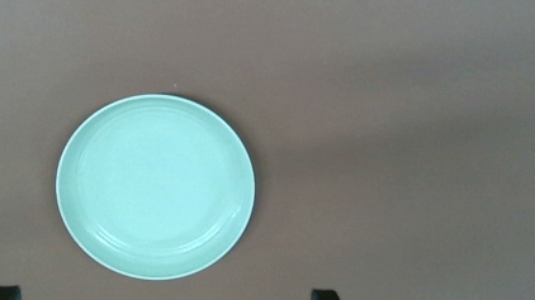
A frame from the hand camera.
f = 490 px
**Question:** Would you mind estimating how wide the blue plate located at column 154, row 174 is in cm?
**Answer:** 19.7

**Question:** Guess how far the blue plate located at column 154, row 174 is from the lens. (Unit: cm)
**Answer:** 50.2

